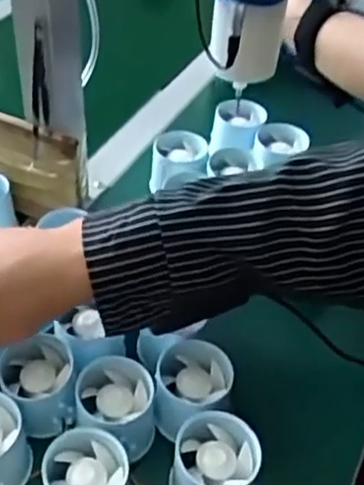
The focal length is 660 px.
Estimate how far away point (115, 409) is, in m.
0.42
